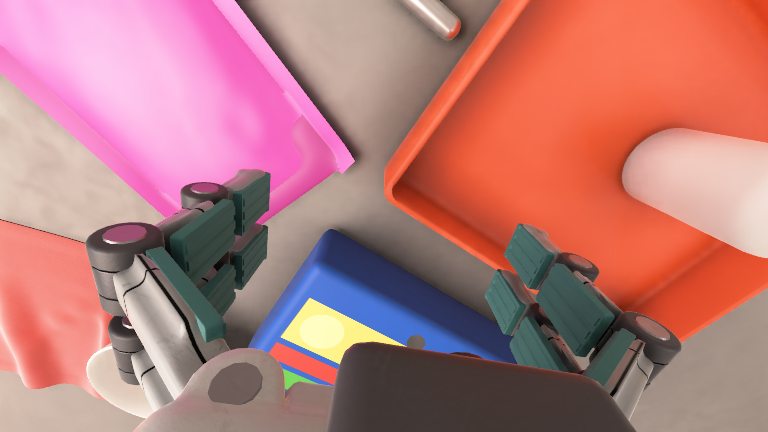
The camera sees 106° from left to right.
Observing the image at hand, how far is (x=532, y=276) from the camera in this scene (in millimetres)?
126

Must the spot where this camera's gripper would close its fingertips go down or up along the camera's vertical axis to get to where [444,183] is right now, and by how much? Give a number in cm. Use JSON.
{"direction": "up", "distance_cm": 3.8}

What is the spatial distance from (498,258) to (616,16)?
171mm

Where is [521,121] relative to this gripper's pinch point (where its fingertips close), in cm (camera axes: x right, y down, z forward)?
(9.6, -8.0, 6.0)

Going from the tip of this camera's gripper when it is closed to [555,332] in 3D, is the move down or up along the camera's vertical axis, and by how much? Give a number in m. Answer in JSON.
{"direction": "down", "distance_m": 0.037}

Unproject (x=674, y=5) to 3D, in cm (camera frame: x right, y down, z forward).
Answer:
(17.8, -12.9, 17.9)

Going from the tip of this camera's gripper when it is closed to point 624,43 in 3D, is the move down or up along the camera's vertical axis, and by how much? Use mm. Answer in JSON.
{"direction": "up", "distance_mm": 124}

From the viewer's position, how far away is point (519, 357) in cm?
12.3

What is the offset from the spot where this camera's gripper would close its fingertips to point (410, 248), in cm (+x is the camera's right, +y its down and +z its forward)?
(2.2, 1.7, 11.3)

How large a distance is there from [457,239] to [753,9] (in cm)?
22.4

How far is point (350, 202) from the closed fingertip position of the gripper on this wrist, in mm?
101

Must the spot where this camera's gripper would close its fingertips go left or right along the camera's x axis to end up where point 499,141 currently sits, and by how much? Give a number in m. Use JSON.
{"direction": "right", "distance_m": 0.083}

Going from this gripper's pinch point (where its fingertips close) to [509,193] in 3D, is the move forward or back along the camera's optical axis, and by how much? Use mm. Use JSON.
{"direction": "forward", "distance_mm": 84}

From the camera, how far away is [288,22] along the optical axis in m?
0.189

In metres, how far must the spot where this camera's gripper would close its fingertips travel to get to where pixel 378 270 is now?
0.094

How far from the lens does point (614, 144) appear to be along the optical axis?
216 mm

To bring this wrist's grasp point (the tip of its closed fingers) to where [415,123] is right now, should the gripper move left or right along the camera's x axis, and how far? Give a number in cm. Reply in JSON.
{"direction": "right", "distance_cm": 2.0}

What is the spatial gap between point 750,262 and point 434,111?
0.280m

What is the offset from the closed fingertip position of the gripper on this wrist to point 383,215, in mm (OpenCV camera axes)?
(-3, -13, 99)

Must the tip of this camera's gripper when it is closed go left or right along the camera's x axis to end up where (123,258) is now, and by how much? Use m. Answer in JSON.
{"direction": "left", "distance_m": 0.064}
